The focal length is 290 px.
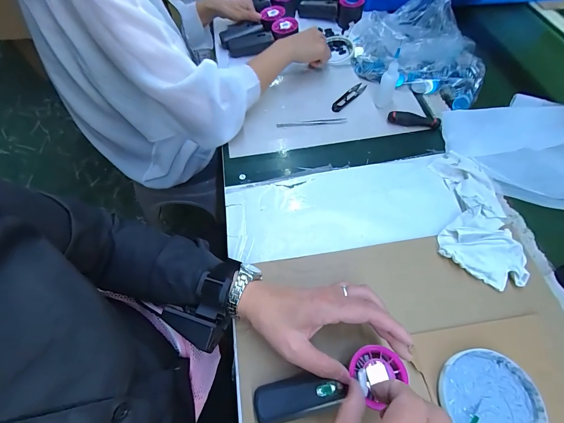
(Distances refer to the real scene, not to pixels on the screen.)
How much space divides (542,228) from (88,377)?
22.48 inches

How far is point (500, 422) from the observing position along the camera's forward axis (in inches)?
12.20

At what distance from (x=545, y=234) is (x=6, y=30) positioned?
2.129 meters

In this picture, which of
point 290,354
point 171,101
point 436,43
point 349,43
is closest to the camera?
point 290,354

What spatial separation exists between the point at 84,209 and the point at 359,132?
444mm

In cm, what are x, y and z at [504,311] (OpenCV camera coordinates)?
(28.2, 12.7, 36.8)

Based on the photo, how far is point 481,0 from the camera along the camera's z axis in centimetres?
78.2

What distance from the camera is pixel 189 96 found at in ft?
1.503

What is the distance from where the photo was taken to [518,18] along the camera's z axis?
0.770 metres

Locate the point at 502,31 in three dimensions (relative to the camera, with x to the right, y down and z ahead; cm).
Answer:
(59.8, -48.9, 78.9)

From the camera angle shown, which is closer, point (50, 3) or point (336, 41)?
point (50, 3)

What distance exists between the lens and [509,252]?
1.258ft

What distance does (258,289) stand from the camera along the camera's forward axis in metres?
0.320

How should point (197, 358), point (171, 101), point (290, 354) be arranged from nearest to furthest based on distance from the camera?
point (290, 354), point (197, 358), point (171, 101)

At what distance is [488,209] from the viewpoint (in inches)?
17.09

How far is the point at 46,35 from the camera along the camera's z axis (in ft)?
1.517

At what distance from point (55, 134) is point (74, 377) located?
1.892 meters

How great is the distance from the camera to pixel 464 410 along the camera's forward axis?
1.029ft

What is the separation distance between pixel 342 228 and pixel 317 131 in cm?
20.5

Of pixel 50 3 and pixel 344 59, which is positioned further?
pixel 344 59

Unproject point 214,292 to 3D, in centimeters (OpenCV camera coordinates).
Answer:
(-7.4, 8.8, 31.8)

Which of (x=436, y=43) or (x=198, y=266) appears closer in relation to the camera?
(x=198, y=266)

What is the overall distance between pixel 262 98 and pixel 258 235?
0.297 m
